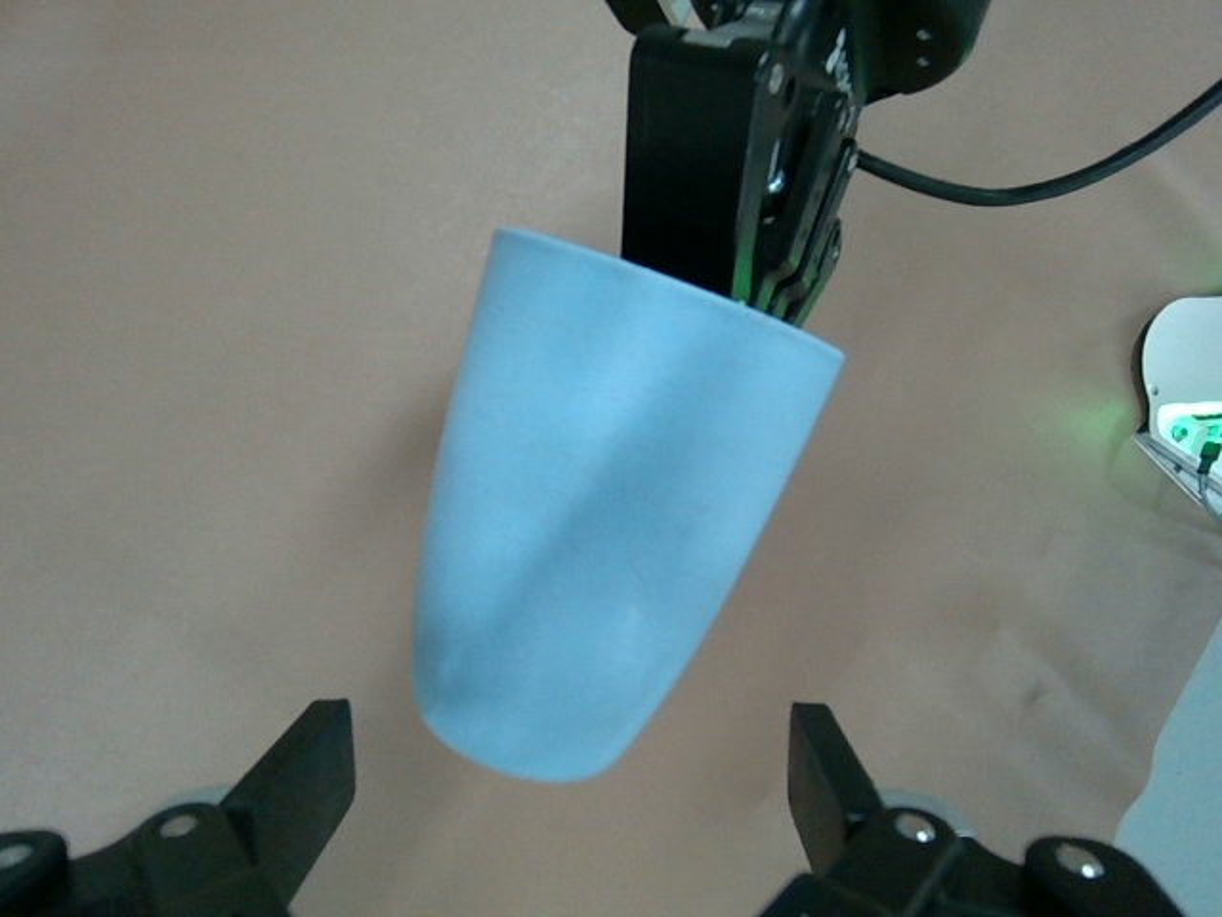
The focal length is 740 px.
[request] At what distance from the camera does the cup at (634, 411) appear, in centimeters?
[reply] 12.0 centimeters
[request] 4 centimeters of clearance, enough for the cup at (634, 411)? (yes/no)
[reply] no
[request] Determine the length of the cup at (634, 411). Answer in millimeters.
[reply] 92 millimeters
